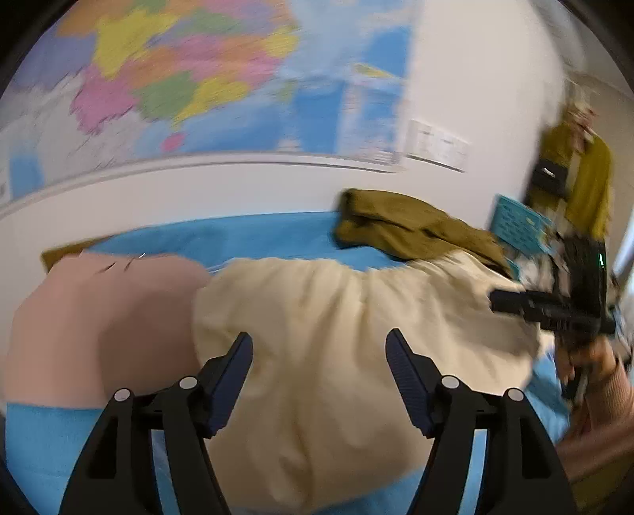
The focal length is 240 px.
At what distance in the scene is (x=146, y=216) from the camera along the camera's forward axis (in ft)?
1.032

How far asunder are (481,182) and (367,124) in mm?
518

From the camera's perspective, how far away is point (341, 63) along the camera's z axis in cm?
29.9

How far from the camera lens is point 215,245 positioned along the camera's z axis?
37.3 centimetres

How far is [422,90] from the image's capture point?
0.381 meters

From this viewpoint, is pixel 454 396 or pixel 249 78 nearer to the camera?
pixel 454 396

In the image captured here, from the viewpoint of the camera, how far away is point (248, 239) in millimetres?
398

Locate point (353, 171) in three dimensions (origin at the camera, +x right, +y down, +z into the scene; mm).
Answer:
(71, -194, 440)

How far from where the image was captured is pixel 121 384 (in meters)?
0.148

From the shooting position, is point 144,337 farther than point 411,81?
No

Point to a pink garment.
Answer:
[103,324]

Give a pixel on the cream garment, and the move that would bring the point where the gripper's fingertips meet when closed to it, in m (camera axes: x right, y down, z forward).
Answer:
(337,356), offset (0.018, 0.037, 0.071)

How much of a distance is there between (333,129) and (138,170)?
0.327 meters

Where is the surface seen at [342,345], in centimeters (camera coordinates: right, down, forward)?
(2.3, 6.4, 20.9)

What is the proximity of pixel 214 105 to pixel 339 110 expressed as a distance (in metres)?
0.209

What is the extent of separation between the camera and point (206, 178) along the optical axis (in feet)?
1.093

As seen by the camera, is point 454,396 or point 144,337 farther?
point 144,337

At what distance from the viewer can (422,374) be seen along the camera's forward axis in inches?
3.04

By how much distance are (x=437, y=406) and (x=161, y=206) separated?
1.345ft

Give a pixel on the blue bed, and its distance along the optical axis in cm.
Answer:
(246, 237), 39.6 cm
